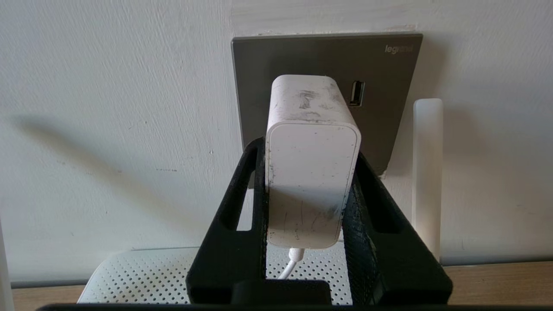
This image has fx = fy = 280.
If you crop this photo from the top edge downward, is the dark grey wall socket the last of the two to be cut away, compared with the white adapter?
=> No
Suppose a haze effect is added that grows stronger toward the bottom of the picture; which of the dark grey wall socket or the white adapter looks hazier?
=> The white adapter
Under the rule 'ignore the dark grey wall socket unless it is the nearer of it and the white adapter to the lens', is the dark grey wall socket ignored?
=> Yes
